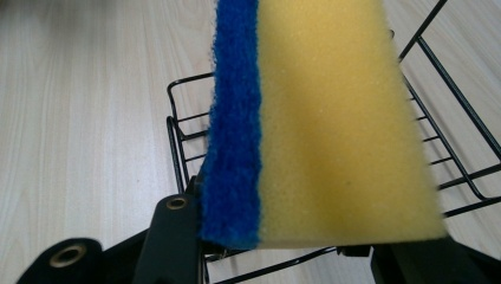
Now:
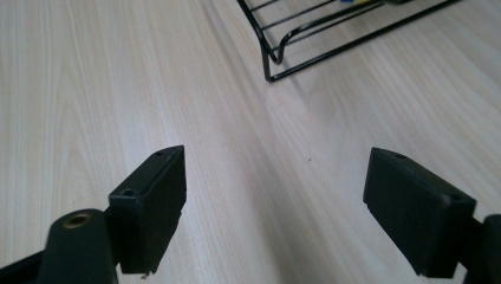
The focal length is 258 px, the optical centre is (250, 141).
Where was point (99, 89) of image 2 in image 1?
[52, 228]
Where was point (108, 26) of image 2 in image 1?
[75, 154]
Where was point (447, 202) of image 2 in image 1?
on the gripper
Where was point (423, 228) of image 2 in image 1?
on the gripper
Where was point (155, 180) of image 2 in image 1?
on the gripper
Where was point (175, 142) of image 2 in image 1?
out of view
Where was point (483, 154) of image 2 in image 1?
out of view
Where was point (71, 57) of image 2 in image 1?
[33, 183]
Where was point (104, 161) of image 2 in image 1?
out of view
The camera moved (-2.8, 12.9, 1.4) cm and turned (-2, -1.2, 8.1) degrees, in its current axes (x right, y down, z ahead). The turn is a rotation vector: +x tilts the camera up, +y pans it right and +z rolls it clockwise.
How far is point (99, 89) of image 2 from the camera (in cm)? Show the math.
Match in image 1: (52, 228)
Lens distortion: small
Without the rotation = (52, 228) rotated by (2, 1.2, -8.1) degrees = (76, 243)
Disparity in y = 243 - 89 = 154 px
Pixels from centre = 243 - 141 = 102 px
Depth = (focal length · move down - pixels from centre · move ahead) / disparity = (258 · 12.9 - 102 · 1.4) / 154 = (3328.2 - 142.8) / 154 = 3185.4 / 154 = 20.7 cm
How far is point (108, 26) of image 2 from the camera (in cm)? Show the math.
Match in image 1: (75, 154)
Lens distortion: small
Without the rotation = (75, 154) rotated by (2, 1.2, -8.1) degrees = (86, 169)
Disparity in y = 169 - 26 = 143 px
Pixels from centre = 169 - 141 = 28 px
Depth = (focal length · move down - pixels from centre · move ahead) / disparity = (258 · 12.9 - 28 · 1.4) / 143 = (3328.2 - 39.2) / 143 = 3289 / 143 = 23.0 cm
